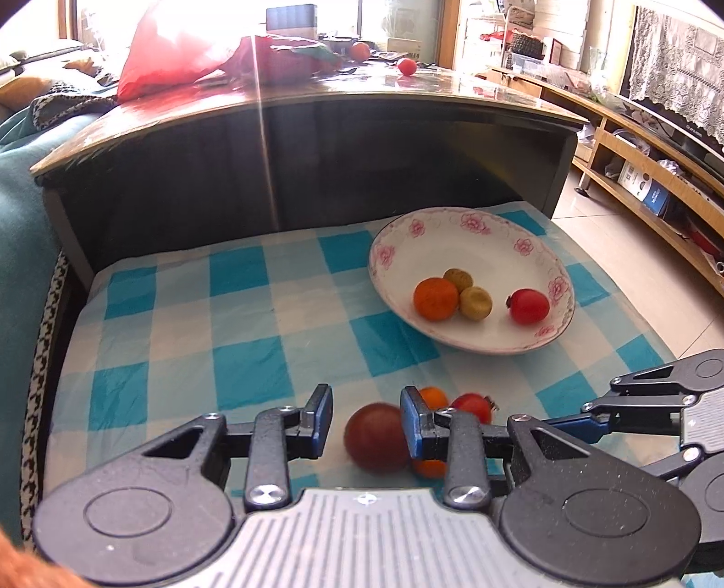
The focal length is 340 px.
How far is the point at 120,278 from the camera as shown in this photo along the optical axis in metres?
0.281

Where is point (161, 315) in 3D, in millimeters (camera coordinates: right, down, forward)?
(-176, 17, 262)

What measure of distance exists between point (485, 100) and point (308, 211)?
223 millimetres

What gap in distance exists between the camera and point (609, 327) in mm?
271

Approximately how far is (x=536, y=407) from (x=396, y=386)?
0.107m

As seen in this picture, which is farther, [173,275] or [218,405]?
[173,275]

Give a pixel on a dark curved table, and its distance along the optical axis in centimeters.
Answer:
(317,147), 29.2 centimeters

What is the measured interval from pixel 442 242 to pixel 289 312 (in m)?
0.165

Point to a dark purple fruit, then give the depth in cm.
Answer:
(375, 438), 17.3 cm

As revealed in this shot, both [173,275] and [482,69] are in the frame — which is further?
[482,69]

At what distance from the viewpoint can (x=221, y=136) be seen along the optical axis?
25.1cm

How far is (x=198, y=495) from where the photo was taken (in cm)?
5.1

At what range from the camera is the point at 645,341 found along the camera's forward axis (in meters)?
0.258

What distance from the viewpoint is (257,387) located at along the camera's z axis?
22.6cm

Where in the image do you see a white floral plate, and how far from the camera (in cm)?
(483, 243), 33.2 cm

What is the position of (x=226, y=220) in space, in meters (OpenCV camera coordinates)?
(-0.135, -0.075, 0.316)

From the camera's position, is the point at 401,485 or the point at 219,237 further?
the point at 219,237

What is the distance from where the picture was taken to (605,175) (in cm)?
105.9

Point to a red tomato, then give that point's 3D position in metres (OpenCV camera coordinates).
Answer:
(528,306), at (0.133, 0.009, 0.250)

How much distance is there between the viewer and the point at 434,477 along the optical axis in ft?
0.593

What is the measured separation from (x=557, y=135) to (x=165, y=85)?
61.3cm
